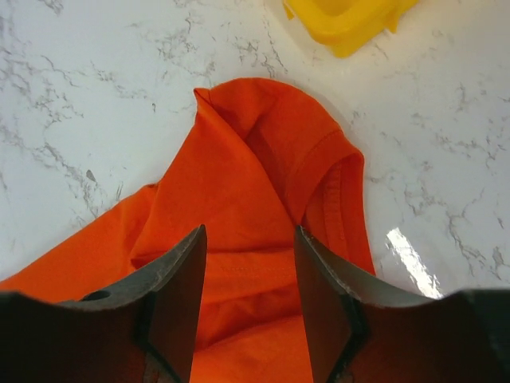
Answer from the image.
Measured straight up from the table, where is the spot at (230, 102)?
0.026 meters
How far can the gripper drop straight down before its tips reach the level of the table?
0.089 meters
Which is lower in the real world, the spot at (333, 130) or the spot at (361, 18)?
the spot at (333, 130)
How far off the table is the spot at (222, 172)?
0.016 meters
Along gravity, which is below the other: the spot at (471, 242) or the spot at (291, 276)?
the spot at (471, 242)
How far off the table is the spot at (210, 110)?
0.027 meters
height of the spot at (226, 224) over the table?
0.015 meters
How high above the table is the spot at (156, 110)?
0.000 meters
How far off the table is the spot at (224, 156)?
0.017 meters
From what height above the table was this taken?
0.230 meters
